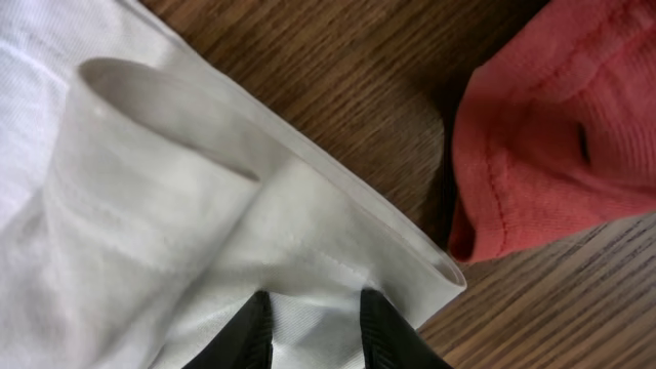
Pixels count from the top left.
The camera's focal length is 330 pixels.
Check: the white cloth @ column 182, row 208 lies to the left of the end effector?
yes
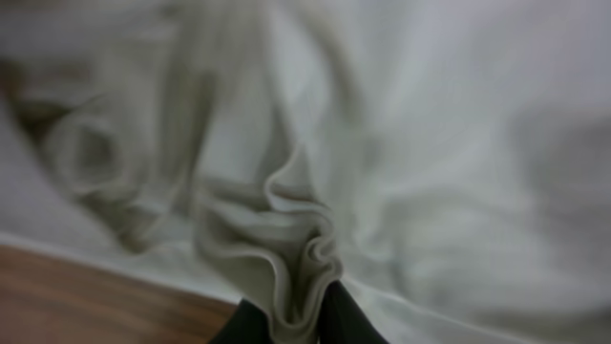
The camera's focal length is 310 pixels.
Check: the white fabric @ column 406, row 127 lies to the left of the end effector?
no
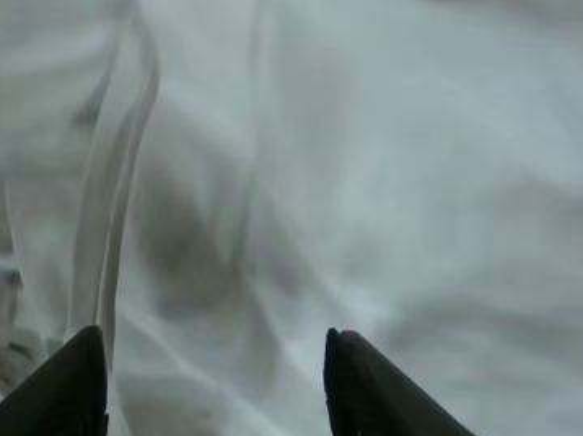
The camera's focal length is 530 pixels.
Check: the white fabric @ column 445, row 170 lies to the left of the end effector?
no
